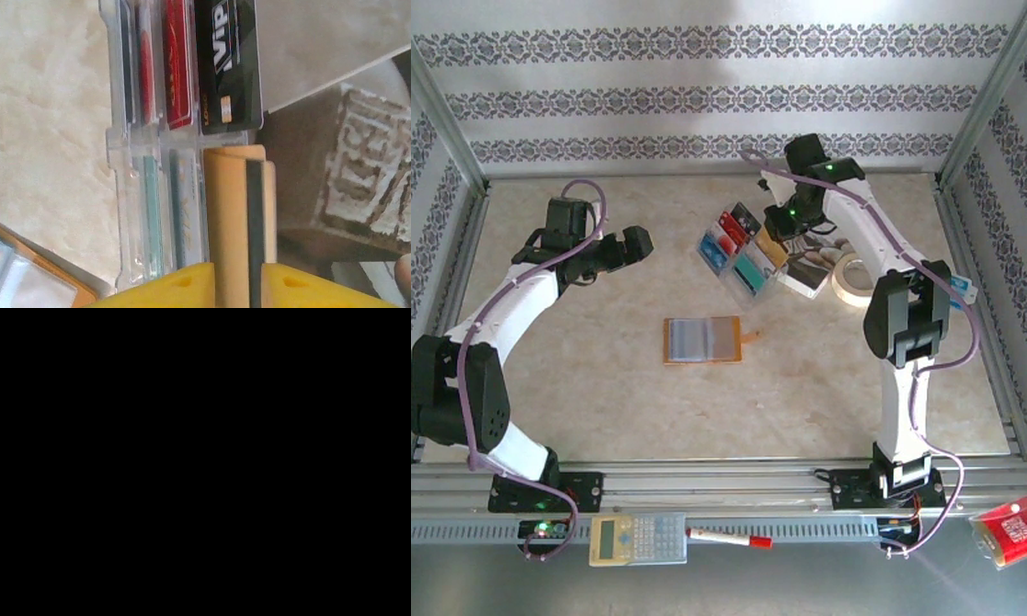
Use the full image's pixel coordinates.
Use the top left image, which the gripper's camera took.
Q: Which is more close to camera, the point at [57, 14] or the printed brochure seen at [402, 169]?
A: printed brochure seen at [402, 169]
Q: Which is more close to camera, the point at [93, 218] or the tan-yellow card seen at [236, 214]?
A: tan-yellow card seen at [236, 214]
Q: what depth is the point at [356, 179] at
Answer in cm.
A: 19.5
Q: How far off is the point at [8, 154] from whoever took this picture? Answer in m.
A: 0.286
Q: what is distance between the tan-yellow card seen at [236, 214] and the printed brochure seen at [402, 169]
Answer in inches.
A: 4.1
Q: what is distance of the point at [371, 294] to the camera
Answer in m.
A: 0.195
